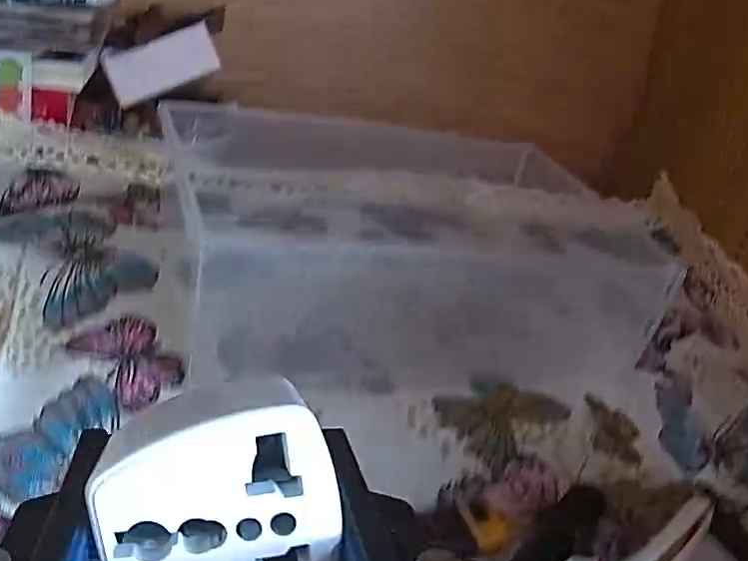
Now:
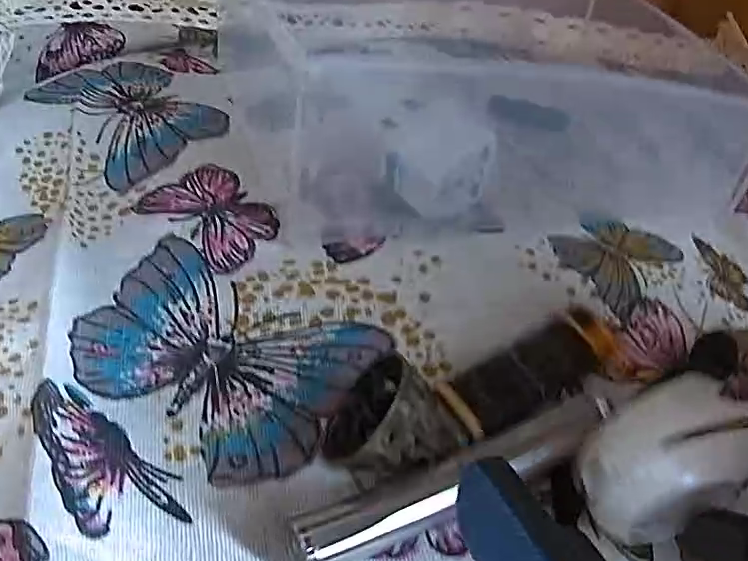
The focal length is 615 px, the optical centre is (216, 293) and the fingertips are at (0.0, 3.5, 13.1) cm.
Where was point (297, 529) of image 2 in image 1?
out of view
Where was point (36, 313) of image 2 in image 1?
out of view
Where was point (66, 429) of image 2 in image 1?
out of view
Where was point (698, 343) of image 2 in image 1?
[569, 494]
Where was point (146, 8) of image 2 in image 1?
[101, 161]
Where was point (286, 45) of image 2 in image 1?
[192, 231]
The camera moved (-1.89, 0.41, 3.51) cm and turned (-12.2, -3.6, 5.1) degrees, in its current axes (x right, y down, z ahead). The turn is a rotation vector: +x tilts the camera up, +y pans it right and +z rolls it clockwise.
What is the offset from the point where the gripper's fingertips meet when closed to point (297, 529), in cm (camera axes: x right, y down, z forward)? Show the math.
In image 1: out of view, so can't triangulate
Depth by eye ≈ 13.0 cm
Right of the camera ≈ 1.8 cm
Down from the camera ≈ 5.3 cm
Offset = (right, down, depth) - fingertips = (1.8, 5.3, 13.0) - (0.0, 3.5, 13.1) = (1.8, 1.8, -0.1) cm
Between the fingers? maybe
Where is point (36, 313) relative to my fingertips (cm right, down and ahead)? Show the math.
In image 1: out of view, so can't triangulate
Depth by eye ≈ 17.7 cm
Right of the camera = (x - centre x) · depth / focal length = (36 - 216) · 17.7 / 615 = -5.2 cm
Down from the camera = (y - centre y) · depth / focal length = (313 - 293) · 17.7 / 615 = 0.6 cm
Offset = (right, down, depth) - fingertips = (-5.2, 0.6, 17.7) - (0.0, 3.5, 13.1) = (-5.2, -2.9, 4.6) cm
Between the fingers? no
